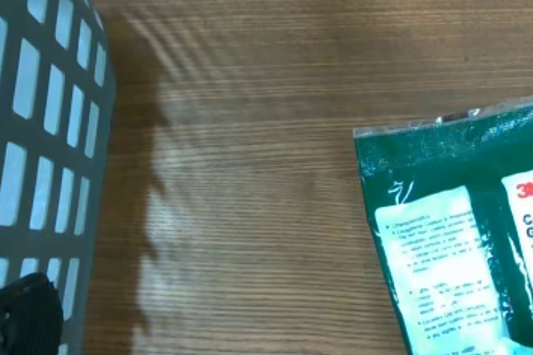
Say whether the arm needs to shift left or right to align with the package.

I'm going with right.

How far must the end effector move forward until its tips are level with the package?

5.6 in in the pointing direction.

